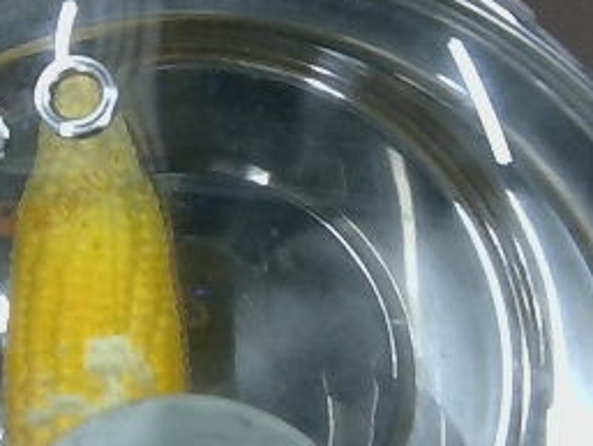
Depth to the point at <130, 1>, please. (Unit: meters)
0.217 meters
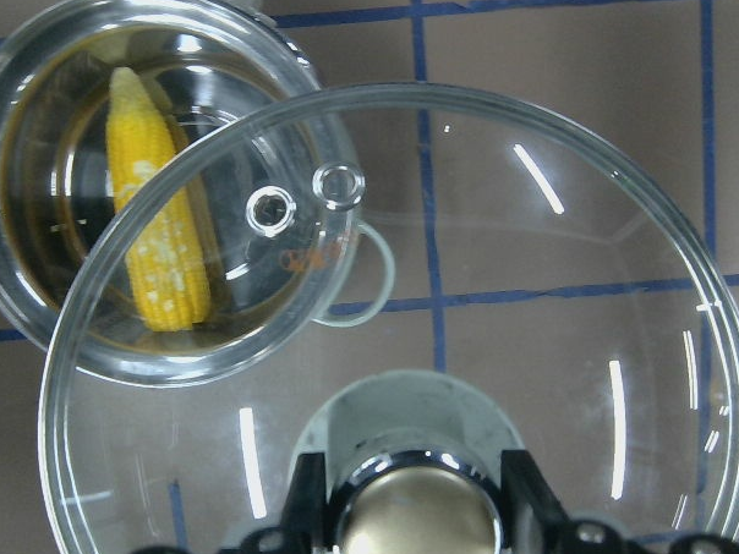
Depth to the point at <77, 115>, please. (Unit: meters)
0.393 meters
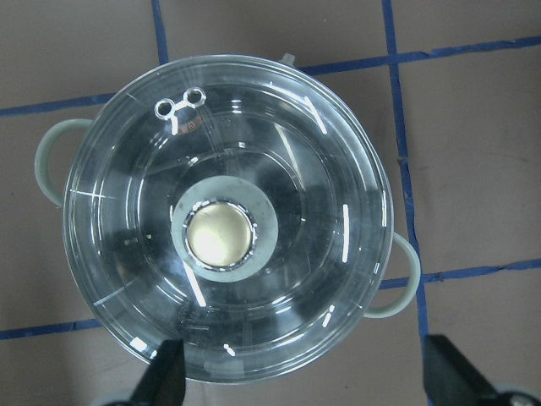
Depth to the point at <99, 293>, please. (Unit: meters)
0.299 meters
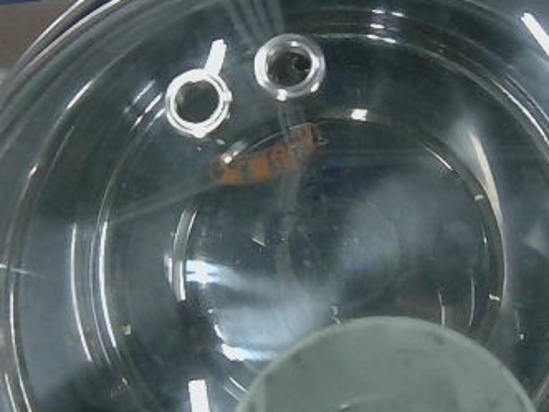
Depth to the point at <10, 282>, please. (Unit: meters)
0.222 meters
